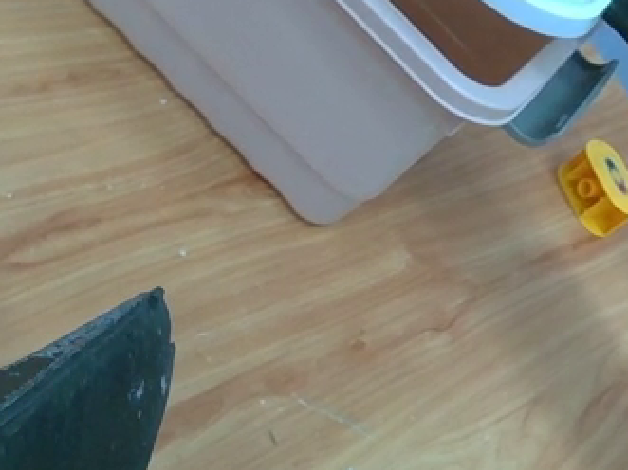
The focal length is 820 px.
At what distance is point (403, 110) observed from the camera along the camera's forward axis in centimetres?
34.6

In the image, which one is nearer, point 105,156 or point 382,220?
point 105,156

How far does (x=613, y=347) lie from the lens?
51.3 centimetres

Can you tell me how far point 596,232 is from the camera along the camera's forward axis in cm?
56.4

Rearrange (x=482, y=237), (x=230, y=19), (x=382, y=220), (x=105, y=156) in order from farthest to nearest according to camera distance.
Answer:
(x=482, y=237)
(x=382, y=220)
(x=105, y=156)
(x=230, y=19)

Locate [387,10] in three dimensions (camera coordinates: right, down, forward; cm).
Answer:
(2.9, -8.8, 31.9)

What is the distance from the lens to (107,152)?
0.405m

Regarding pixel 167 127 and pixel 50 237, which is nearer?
pixel 50 237

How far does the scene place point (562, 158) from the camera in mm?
596

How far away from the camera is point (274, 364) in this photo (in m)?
0.388

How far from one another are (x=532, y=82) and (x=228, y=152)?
0.564ft

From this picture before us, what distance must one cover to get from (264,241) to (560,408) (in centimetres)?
19.6

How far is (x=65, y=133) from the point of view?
0.400m

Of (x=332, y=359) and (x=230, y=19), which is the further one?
(x=332, y=359)

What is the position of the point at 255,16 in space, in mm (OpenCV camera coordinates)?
(-25, -97, 366)

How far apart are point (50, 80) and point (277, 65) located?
0.115 metres

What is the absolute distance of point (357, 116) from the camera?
36.5cm

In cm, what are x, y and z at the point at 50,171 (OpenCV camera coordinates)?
(-11.7, -2.9, 38.6)

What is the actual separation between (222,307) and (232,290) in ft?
0.036

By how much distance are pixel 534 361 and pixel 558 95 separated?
0.542 feet

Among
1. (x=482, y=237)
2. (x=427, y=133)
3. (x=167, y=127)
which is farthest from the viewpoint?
(x=482, y=237)

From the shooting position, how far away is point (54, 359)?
11.4 cm

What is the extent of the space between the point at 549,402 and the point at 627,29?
0.711ft
